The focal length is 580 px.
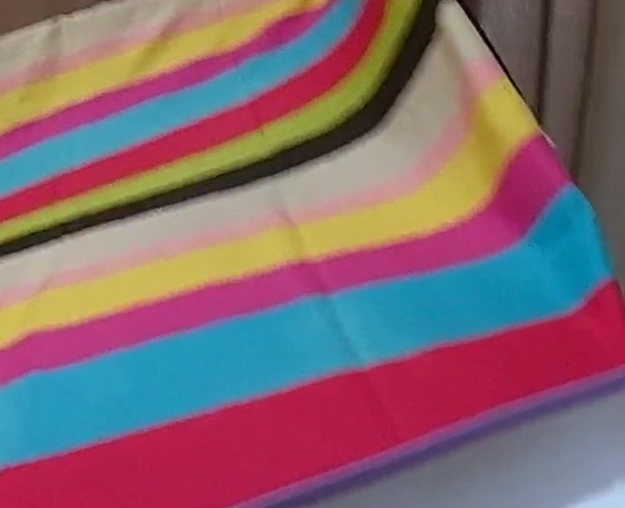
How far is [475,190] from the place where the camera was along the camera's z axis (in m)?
0.376

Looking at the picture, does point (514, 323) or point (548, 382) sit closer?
point (548, 382)

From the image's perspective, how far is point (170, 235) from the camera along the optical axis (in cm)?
41.8

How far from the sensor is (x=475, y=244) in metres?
0.352

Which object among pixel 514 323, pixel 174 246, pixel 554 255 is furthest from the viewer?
pixel 174 246

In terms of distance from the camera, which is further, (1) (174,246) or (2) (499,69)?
(1) (174,246)

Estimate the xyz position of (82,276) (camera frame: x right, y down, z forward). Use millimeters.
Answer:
(-165, 10, 389)

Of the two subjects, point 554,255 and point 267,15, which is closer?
point 554,255

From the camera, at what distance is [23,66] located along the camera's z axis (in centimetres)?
61.5

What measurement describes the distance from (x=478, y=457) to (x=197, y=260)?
22.7 centimetres

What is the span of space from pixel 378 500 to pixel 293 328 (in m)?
0.110

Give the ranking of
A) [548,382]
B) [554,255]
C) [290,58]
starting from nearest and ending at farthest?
[548,382], [554,255], [290,58]

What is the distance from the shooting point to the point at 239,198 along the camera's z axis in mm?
453

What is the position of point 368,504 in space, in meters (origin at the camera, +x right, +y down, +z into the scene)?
(0.021, 0.105, 0.225)

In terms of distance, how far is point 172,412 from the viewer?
0.875 ft

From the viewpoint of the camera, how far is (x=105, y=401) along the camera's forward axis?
27.9 cm

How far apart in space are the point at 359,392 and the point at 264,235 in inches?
6.47

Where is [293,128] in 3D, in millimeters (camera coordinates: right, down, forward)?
(-20, -114, 518)

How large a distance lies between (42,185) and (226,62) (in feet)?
0.782

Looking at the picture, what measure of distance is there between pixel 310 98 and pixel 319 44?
86 mm

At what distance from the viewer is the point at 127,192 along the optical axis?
0.502m

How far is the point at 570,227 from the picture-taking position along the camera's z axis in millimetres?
317

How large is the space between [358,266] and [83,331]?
0.572ft
